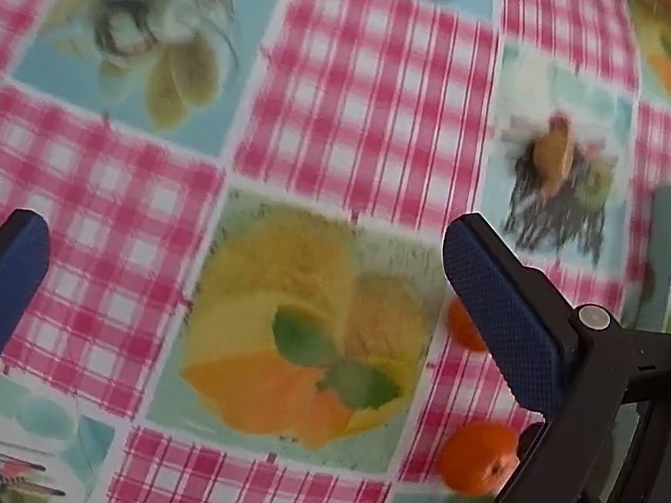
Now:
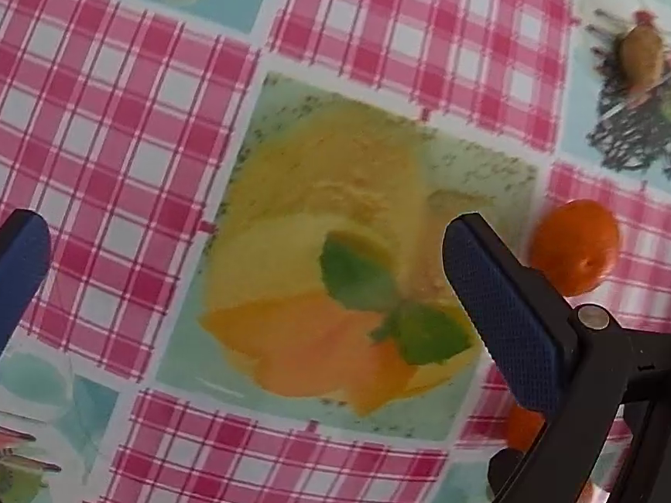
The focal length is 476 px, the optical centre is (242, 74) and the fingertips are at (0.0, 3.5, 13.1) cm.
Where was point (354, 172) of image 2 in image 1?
[298, 261]
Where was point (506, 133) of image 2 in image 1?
[424, 227]
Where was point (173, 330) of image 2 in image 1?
[159, 379]
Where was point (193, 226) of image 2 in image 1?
[174, 300]
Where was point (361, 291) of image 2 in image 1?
[305, 351]
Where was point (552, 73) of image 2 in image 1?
[467, 178]
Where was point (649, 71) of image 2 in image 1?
[558, 168]
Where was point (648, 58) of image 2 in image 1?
[557, 156]
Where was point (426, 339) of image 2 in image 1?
[362, 389]
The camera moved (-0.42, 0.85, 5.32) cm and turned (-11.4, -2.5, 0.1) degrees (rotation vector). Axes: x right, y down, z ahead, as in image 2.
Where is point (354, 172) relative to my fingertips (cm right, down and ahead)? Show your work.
Match in image 1: (298, 261)
Lens distortion: small
Without the rotation = (298, 261) rotated by (11.4, 2.5, -0.1) degrees = (316, 159)
Parallax in x = 316 - 354 = -38 px
Pixels from centre = 316 - 242 = 74 px
Depth = (focal length * move right - pixels from centre * move ahead) / parallax = (476 * (-0.42) - 74 * 5.32) / (-38) = (-199.92 - 393.68) / (-38) = -593.6 / (-38) = 15.6 cm
Right of the camera ~ 3.8 cm
Down from the camera ~ 3.3 cm
From the fingertips = (right, down, depth) - fingertips = (3.8, 3.3, 15.6) - (0.0, 3.5, 13.1) = (3.8, -0.2, 2.5) cm
Between the fingers? no
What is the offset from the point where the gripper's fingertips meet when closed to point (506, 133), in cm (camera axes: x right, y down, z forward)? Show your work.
Match in image 1: (424, 227)
Lens distortion: too large to triangulate
Estimated depth ~ 15.9 cm
Right of the camera ~ 10.0 cm
Down from the camera ~ 2.2 cm
From the fingertips = (right, down, depth) - fingertips = (10.0, 2.2, 15.9) - (0.0, 3.5, 13.1) = (10.0, -1.3, 2.8) cm
Between the fingers? no
